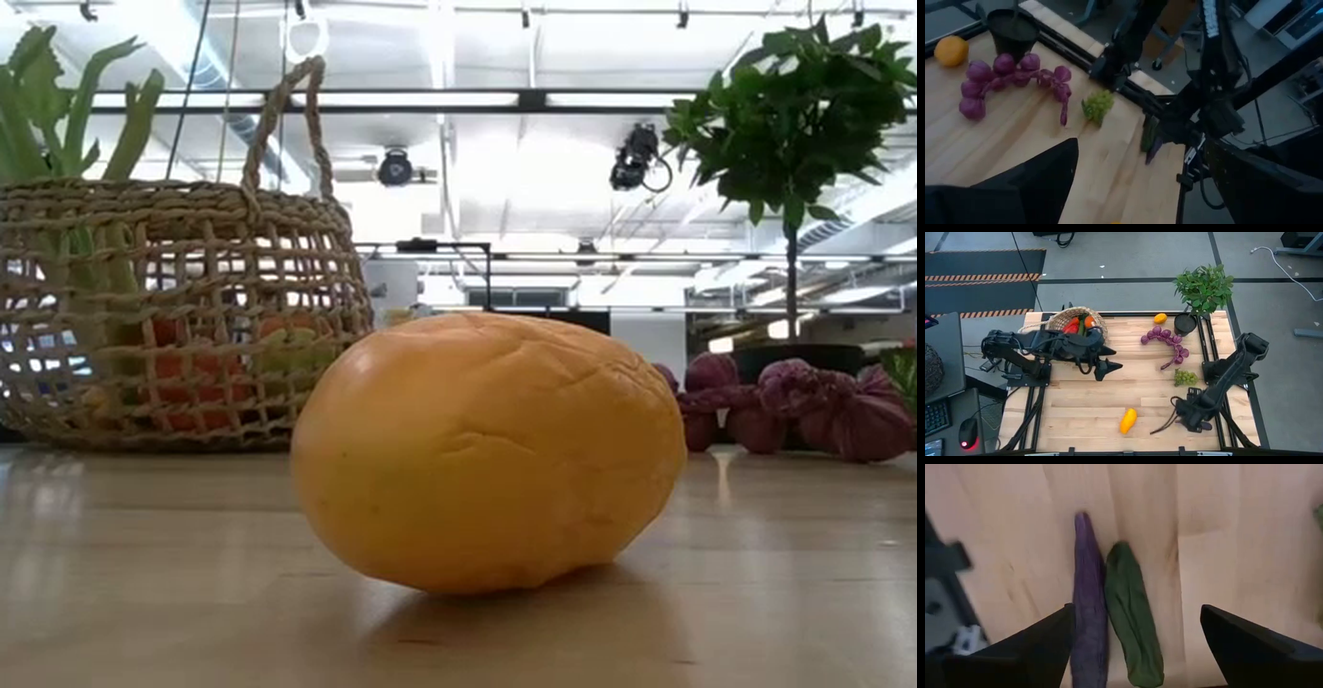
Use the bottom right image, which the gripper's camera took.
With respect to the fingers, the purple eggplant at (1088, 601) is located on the left.
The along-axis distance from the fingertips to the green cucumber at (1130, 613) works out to 4.9 centimeters.
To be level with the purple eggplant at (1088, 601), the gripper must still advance 4.7 centimeters.
